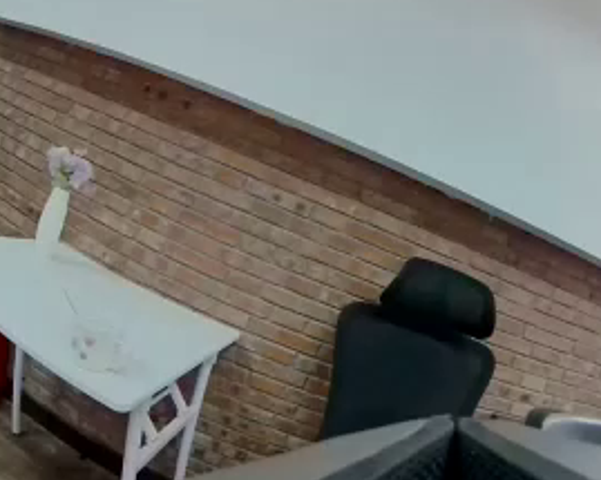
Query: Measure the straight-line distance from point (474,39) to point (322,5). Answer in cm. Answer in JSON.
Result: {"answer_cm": 54}
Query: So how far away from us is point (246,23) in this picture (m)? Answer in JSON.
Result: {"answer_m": 1.10}
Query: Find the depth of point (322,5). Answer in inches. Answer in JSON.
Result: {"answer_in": 42}
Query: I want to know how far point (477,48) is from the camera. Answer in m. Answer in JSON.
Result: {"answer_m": 0.97}
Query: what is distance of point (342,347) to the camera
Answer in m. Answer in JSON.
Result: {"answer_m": 0.99}
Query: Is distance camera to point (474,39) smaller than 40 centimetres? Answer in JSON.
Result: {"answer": false}
